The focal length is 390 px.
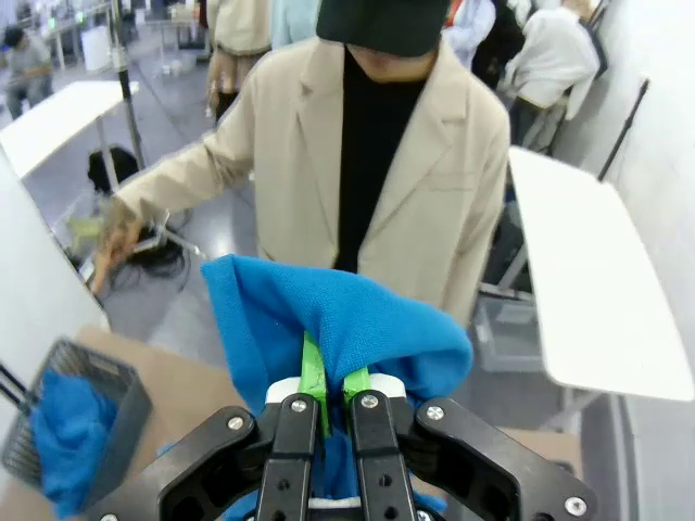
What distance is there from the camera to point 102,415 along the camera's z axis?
598 millimetres

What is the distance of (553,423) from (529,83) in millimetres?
2308

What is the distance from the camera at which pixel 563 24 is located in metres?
2.029

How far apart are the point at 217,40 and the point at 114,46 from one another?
4.288 feet

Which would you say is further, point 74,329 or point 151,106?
point 151,106

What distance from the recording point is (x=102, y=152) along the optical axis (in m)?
2.090

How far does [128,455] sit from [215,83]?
324.0cm

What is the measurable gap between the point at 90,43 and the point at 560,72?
547.2 cm

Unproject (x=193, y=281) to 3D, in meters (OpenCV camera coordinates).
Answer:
(-0.833, 0.067, 2.038)

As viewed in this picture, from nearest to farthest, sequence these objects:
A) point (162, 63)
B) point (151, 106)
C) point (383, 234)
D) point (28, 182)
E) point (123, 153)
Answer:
point (383, 234) < point (123, 153) < point (28, 182) < point (151, 106) < point (162, 63)

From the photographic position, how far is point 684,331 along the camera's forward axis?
136.1cm

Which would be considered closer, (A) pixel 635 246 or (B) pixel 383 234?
(B) pixel 383 234

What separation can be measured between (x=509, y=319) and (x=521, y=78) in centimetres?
174.5

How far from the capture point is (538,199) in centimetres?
138.2

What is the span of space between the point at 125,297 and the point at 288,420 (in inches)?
85.19

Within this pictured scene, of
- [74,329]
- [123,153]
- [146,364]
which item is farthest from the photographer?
[123,153]

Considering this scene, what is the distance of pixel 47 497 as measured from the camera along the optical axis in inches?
17.06

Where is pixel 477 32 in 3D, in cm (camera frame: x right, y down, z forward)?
(67.0, -122.4, 170.1)

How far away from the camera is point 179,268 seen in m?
2.089

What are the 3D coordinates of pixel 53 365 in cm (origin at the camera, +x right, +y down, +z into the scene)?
(-58.7, 19.2, 61.8)

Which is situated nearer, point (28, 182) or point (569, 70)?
point (569, 70)

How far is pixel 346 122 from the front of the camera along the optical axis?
586 millimetres

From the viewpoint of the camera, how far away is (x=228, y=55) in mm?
2483
